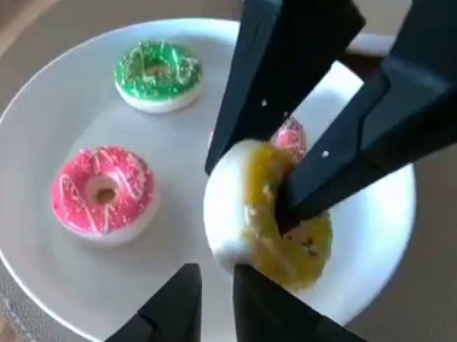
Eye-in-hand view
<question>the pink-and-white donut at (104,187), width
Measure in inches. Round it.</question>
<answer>The pink-and-white donut at (104,187): about 2in.</answer>
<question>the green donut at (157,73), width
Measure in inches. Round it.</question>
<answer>The green donut at (157,73): about 2in.</answer>
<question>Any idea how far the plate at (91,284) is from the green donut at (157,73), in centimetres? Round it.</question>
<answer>Around 12cm, point to point.</answer>
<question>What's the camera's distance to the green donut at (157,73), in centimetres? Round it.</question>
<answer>The depth is 22cm.</answer>
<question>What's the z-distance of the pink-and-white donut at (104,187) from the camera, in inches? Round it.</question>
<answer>The pink-and-white donut at (104,187) sits about 7in away.</answer>
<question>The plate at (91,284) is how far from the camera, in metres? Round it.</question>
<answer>Roughly 0.17m from the viewpoint.</answer>
